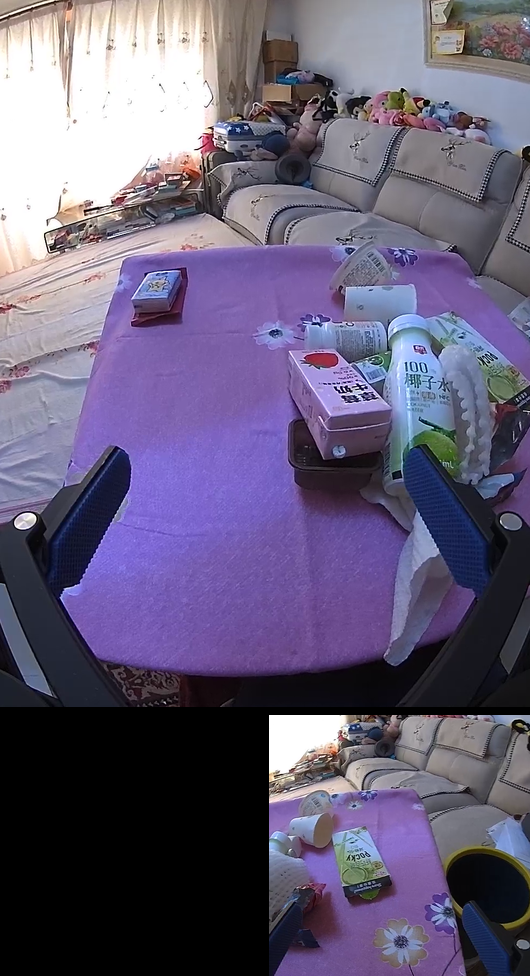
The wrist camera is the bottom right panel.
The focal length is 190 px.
What's nearer the camera in this picture, the bin located at (490, 886) or the Pocky box located at (360, 861)?
A. the bin
B. the Pocky box
-> B
Quick check: the Pocky box located at (360, 861) wider than 110 mm?
A. No
B. Yes
-> A
